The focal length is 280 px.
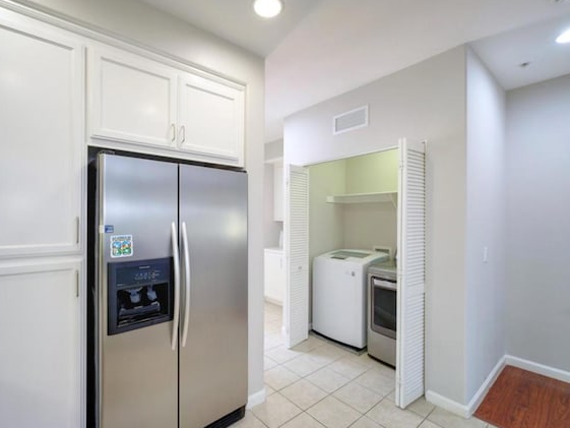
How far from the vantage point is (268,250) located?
4.80 meters

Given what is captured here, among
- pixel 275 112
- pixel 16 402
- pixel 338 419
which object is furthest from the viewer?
pixel 275 112

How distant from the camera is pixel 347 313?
3.14 metres

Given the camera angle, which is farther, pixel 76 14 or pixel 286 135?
pixel 286 135

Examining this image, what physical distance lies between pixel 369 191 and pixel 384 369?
2084mm

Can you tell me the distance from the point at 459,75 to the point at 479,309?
1.85 meters

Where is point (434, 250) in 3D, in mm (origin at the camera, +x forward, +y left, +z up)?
(2291, -1193, -294)

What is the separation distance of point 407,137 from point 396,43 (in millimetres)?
749

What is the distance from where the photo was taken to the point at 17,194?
1196 millimetres

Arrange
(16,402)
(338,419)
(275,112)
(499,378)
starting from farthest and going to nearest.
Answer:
(275,112) → (499,378) → (338,419) → (16,402)

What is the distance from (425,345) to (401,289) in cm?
58

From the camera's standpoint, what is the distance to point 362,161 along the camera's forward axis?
12.7 ft

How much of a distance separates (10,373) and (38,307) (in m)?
0.29

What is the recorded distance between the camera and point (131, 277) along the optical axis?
4.66 feet

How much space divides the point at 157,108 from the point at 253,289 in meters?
1.39

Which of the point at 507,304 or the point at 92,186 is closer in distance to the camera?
the point at 92,186

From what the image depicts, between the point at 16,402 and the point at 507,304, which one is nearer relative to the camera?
the point at 16,402

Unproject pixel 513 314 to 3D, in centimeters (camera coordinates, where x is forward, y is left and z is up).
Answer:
(293, -230, -102)

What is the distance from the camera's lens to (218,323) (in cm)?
178

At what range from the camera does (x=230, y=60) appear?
195cm

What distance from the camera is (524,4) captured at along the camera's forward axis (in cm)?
174

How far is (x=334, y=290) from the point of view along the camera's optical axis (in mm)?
3261

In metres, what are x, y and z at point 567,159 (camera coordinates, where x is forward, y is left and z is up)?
(2.66, -2.55, 0.50)
